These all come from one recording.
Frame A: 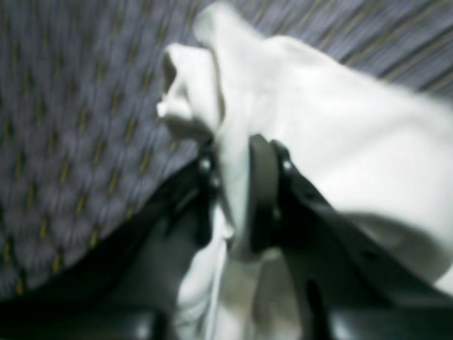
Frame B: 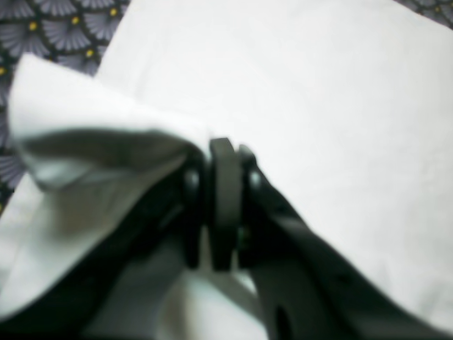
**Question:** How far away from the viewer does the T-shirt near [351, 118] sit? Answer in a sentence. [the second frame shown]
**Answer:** The picture puts the T-shirt near [351, 118] at a depth of 26.1 cm.

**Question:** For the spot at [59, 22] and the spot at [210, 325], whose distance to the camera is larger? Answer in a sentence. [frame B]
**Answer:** Out of the spot at [59, 22] and the spot at [210, 325], the one further from the camera is the spot at [59, 22].

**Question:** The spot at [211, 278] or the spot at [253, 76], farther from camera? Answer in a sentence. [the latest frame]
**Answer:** Of the spot at [211, 278] and the spot at [253, 76], the camera is farther from the spot at [253, 76].

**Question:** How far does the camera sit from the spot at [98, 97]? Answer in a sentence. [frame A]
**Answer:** The picture puts the spot at [98, 97] at a depth of 19.3 cm.

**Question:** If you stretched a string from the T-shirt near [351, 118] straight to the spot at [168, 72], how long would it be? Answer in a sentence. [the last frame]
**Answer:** A straight line from the T-shirt near [351, 118] to the spot at [168, 72] would be 15.7 cm long.

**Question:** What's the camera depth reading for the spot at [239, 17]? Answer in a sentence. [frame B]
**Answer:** Relative to the camera, the spot at [239, 17] sits at a depth of 26.0 cm.

